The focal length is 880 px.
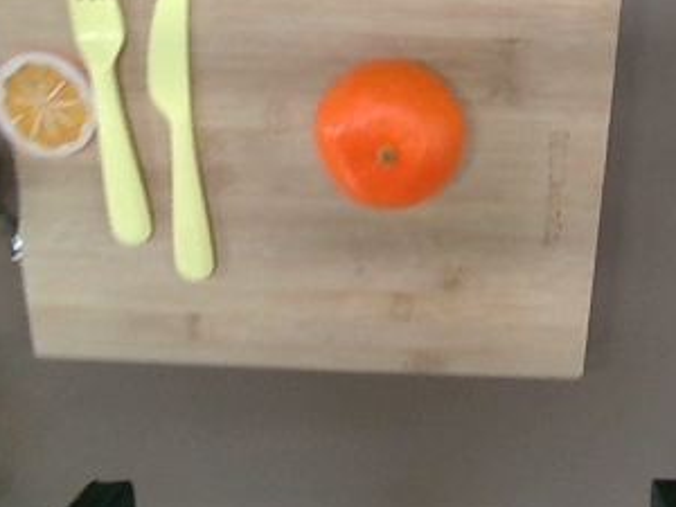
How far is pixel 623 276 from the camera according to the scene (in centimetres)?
50.3

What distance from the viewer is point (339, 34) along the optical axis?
0.454m

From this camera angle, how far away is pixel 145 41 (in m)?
0.465

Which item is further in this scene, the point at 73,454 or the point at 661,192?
the point at 73,454

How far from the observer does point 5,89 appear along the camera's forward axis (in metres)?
0.484

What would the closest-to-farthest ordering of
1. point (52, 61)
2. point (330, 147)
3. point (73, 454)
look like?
point (330, 147), point (52, 61), point (73, 454)

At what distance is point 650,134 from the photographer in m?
0.465

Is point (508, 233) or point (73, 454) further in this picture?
point (73, 454)

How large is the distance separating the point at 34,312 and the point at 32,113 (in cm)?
12.4

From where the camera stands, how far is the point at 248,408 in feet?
1.876

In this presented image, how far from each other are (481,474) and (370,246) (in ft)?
0.585

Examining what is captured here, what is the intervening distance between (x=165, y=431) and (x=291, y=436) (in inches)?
3.17

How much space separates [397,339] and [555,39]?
0.198 m

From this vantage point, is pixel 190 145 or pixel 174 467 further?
pixel 174 467

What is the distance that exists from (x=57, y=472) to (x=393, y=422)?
22.3 cm

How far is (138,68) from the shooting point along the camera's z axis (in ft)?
1.550

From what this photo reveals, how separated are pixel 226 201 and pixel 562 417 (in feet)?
0.810

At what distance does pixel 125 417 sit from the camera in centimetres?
58.6

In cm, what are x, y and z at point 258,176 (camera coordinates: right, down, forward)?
(-4.3, -4.3, 49.2)

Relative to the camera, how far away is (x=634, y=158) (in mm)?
472

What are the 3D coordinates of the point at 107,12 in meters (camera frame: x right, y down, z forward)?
(-0.118, -0.125, 0.458)

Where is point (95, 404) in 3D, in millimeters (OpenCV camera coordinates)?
(-150, 93, 583)

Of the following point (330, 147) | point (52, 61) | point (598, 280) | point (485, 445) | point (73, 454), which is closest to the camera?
point (330, 147)
